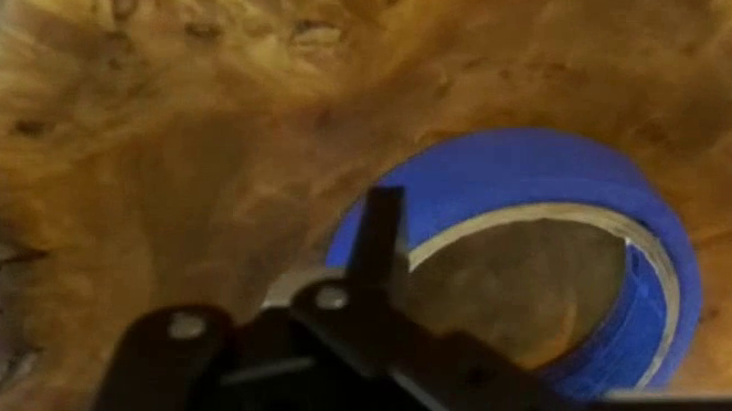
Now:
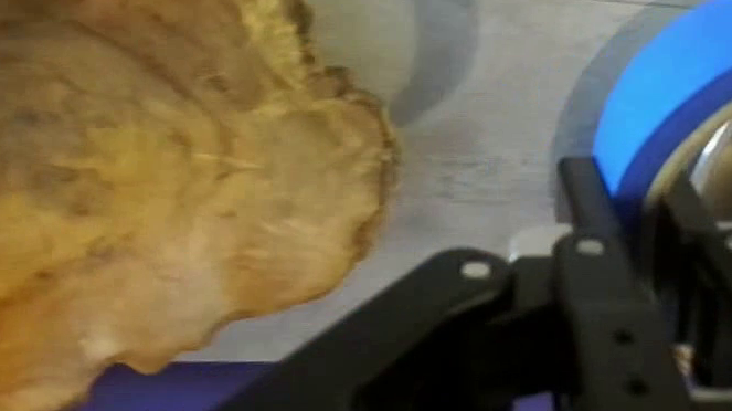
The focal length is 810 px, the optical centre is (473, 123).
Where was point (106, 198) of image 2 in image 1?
hidden
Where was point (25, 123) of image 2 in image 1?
hidden
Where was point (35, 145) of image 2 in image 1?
hidden
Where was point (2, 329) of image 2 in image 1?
out of view
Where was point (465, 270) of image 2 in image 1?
on the gripper
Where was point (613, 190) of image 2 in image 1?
on the gripper
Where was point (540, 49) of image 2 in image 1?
out of view
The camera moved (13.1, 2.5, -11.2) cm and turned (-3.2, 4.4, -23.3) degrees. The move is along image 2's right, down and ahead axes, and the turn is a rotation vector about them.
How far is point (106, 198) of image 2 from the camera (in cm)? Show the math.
Match in image 1: hidden, so can't triangulate
Depth by eye ~ 35.4 cm
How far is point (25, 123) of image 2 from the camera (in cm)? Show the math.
Match in image 1: hidden, so can't triangulate
Depth by eye ~ 33.4 cm
